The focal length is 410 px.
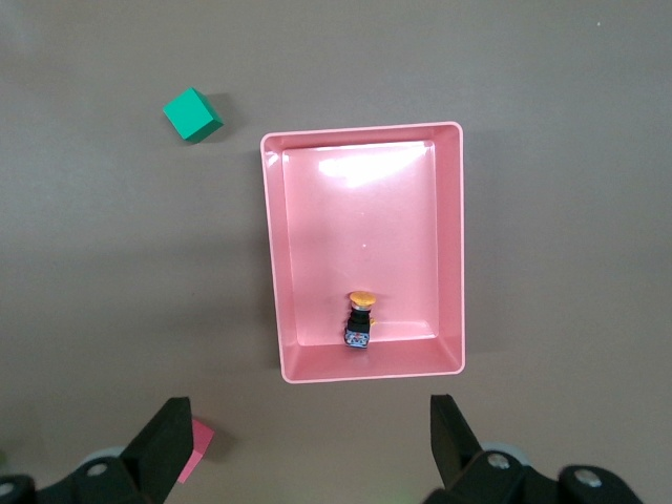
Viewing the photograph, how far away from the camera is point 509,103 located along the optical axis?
1.840 ft

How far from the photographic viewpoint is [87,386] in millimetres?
650

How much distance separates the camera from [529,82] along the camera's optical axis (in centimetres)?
55.6

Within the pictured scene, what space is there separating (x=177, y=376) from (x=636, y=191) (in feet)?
2.452

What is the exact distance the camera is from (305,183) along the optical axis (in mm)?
585

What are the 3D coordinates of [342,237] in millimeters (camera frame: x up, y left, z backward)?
(23, -6, -600)

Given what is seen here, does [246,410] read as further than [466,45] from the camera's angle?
Yes

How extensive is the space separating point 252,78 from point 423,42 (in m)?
0.238

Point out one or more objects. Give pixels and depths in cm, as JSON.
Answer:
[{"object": "bin", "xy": [453, 242], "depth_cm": 53.6}, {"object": "button", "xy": [359, 318], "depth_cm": 59.8}]

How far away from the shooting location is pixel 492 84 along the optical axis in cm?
55.7

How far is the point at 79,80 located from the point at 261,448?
0.621 metres

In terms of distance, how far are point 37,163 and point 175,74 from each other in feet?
0.799

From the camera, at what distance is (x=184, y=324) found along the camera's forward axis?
2.061ft

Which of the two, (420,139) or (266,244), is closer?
(420,139)

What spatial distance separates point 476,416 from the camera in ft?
2.144

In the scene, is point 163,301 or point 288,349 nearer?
point 288,349

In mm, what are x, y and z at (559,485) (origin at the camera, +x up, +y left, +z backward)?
(-57, -54, -99)

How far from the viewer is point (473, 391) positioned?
2.116 feet
